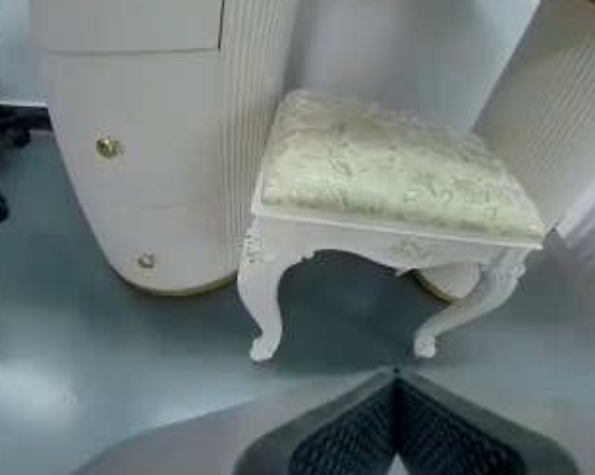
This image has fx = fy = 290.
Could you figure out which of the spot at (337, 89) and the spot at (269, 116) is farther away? The spot at (337, 89).
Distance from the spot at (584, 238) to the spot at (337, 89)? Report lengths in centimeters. 124.0 cm.
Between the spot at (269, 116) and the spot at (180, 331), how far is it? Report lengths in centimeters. 41.9 cm.
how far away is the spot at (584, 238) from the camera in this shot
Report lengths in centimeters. 88.6 cm.
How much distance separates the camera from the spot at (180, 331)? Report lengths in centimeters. 56.0 cm.
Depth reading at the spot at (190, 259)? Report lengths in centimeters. 52.6 cm.
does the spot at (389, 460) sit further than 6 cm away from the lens Yes.
